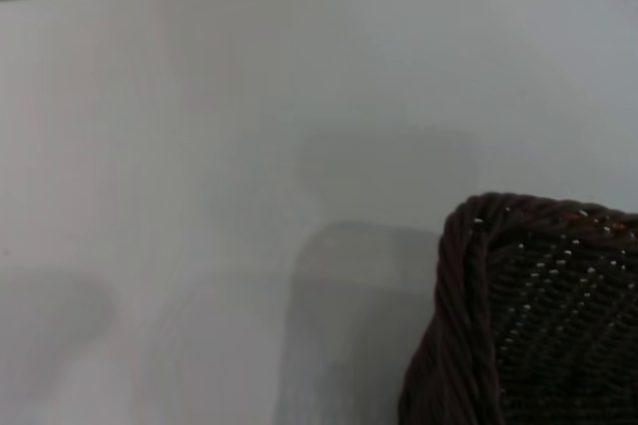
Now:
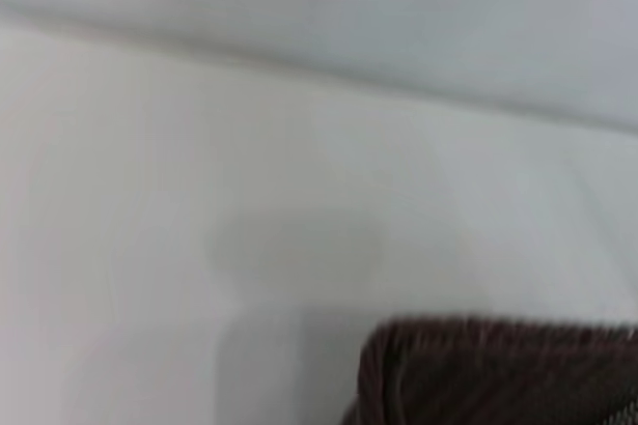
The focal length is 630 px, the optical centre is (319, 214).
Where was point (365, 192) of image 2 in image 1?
[425, 34]
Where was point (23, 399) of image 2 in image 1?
[142, 315]
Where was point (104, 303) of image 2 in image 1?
[190, 210]
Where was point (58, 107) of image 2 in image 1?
[90, 29]
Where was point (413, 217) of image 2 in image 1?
[484, 47]
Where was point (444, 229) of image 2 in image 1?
[521, 52]
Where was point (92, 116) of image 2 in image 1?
[125, 30]
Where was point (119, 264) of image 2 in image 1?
[194, 170]
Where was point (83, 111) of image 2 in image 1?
[115, 27]
